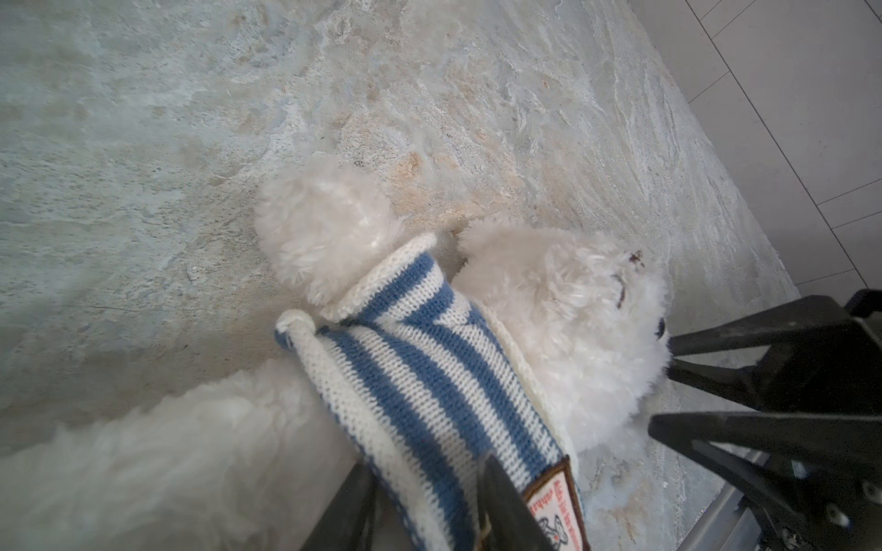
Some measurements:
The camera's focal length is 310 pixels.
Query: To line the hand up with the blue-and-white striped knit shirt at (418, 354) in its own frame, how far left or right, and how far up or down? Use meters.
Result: Left: 0.001 meters and up: 0.024 meters
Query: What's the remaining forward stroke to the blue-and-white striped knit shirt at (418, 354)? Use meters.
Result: Approximately 0.023 meters
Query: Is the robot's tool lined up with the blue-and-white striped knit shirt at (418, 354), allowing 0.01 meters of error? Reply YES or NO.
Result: NO
